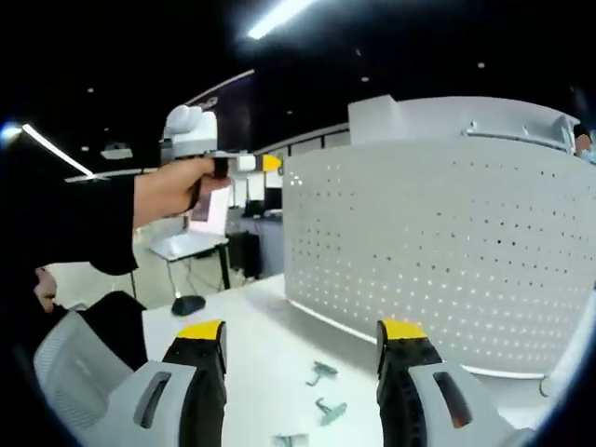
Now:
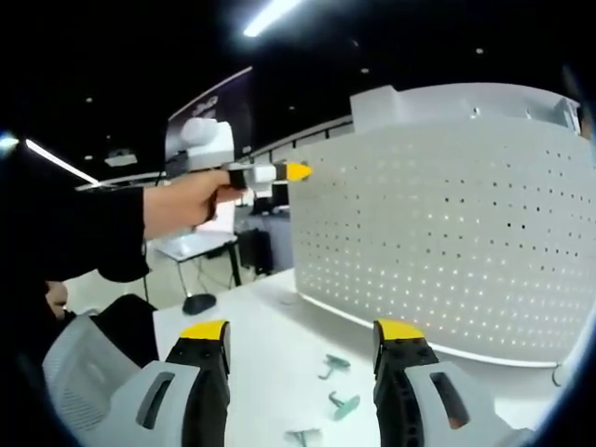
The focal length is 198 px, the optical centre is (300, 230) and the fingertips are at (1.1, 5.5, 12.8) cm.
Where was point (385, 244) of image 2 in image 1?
[375, 256]
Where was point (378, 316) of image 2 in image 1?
[366, 324]
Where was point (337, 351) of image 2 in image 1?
[324, 358]
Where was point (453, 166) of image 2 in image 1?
[446, 184]
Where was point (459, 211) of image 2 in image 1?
[450, 227]
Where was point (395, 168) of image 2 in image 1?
[388, 181]
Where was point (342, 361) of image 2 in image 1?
[329, 368]
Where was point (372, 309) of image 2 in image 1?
[360, 318]
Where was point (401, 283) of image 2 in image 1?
[390, 294]
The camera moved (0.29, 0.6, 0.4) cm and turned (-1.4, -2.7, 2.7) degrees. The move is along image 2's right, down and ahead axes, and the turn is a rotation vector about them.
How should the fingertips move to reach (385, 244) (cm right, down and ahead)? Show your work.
Same point in image 1: (375, 256)
Lens distortion: small
Without the rotation = (375, 256) rotated by (1.4, 2.7, -2.7) degrees = (387, 248)
Shift in y = 248 - 244 = 4 px, too small to triangulate
Depth by eye: about 30.8 cm
Right of the camera: about 14.0 cm
Down from the camera: about 2.4 cm
From the fingertips = (right, down, depth) - fingertips = (14.0, 2.4, 30.8) - (1.1, 5.5, 12.8) = (12.9, -3.1, 18.0) cm
Between the fingers? no
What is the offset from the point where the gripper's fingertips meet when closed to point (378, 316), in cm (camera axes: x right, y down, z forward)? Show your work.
Same point in image 1: (366, 324)
Lens distortion: too large to triangulate
Depth by eye: about 33.1 cm
Right of the camera: about 14.8 cm
Down from the camera: about 16.5 cm
From the fingertips = (right, down, depth) - fingertips = (14.8, 16.5, 33.1) - (1.1, 5.5, 12.8) = (13.7, 11.0, 20.3) cm
Between the fingers? no
